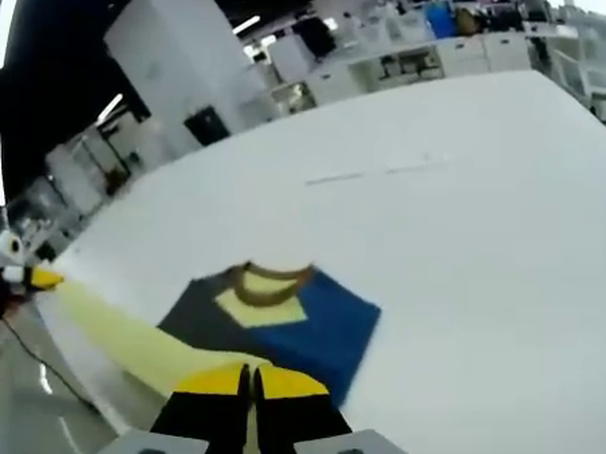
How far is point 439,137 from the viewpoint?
0.53 metres

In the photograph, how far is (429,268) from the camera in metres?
0.31

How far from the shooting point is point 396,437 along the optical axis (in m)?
0.18

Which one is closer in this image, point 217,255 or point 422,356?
point 422,356

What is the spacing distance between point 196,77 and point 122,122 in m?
3.79

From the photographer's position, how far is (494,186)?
1.171 ft

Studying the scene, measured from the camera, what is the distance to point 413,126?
2.033ft

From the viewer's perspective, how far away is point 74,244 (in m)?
1.34

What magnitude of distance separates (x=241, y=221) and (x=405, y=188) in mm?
331

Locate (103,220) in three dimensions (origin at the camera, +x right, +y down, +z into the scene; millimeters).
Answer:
(-1148, -53, 1366)

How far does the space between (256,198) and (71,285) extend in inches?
17.21

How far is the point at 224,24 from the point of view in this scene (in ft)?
9.18

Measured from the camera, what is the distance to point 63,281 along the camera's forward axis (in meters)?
0.29

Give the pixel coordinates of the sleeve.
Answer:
(129, 334)

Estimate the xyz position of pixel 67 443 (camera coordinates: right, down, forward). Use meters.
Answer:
(-0.347, 0.344, 0.225)

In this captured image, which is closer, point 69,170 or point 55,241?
point 55,241

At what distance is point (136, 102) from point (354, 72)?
2.71 m

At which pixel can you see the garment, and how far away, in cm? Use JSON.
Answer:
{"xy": [290, 320], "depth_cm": 32.2}

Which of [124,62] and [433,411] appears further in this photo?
[124,62]
